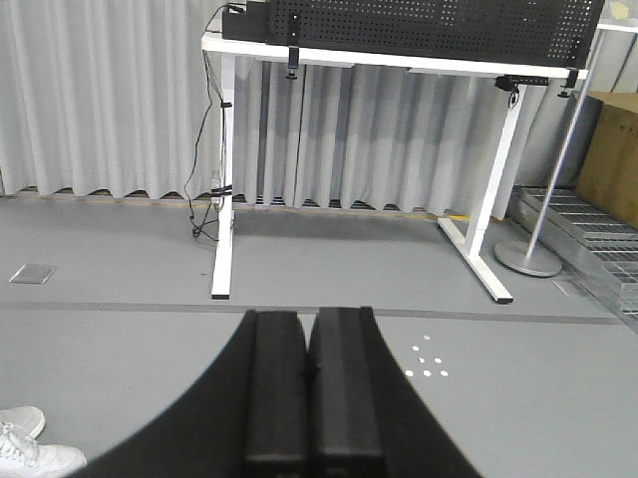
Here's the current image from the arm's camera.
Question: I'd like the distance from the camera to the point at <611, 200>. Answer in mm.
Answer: The camera is 2158 mm from the point at <611, 200>.

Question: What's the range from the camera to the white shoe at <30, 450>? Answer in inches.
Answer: I'd say 37.9 in.

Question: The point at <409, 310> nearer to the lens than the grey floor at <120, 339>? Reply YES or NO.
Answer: NO.

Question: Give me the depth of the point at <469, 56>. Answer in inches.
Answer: Estimated at 57.8 in.

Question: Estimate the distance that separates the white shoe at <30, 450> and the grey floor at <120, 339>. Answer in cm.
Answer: 49.1 cm or so.

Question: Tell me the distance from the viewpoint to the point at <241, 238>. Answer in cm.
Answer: Maybe 207.9 cm.

